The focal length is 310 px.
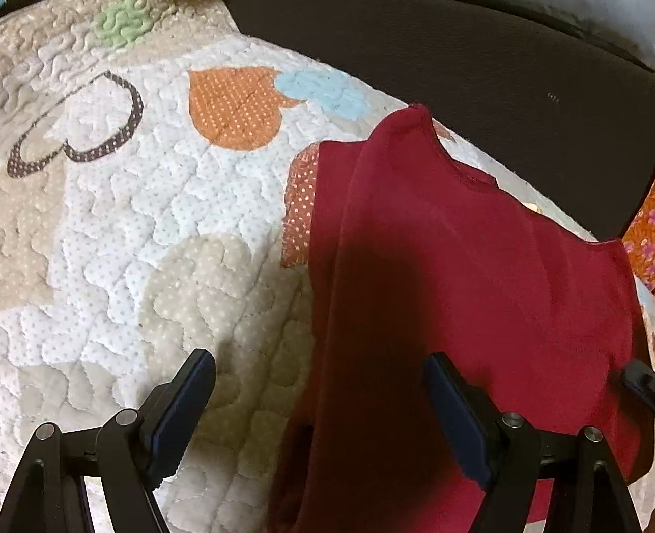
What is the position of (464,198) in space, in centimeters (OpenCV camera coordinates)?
(8.0, -4.0, 16.8)

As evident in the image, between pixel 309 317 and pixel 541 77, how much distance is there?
0.337m

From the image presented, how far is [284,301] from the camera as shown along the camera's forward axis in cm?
15.4

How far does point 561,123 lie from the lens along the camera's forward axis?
25.3 cm

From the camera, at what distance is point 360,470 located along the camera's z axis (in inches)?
3.85

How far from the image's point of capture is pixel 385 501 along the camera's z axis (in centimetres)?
9.6

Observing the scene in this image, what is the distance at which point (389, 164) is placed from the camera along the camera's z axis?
158 millimetres

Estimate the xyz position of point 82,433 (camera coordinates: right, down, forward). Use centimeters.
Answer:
(-6.8, 4.5, 5.8)

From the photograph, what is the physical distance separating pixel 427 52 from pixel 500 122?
4.29 inches

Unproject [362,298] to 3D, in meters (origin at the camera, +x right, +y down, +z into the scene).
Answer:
(0.014, 0.012, 0.122)

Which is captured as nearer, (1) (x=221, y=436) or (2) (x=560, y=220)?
(1) (x=221, y=436)

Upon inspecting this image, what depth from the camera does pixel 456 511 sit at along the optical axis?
101 mm

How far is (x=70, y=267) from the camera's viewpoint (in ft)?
0.394

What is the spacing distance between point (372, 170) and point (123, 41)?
1.001ft

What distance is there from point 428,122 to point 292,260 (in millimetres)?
120

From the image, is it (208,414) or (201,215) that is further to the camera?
(201,215)

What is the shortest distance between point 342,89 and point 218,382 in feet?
0.840

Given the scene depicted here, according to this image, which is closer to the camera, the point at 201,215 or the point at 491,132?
the point at 201,215

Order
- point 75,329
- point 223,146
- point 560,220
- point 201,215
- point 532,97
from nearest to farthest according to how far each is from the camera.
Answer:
1. point 75,329
2. point 201,215
3. point 223,146
4. point 532,97
5. point 560,220

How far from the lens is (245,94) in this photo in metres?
0.206

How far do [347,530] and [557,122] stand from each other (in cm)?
39.9

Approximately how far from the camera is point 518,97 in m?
0.257

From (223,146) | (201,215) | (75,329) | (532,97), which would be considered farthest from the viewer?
(532,97)
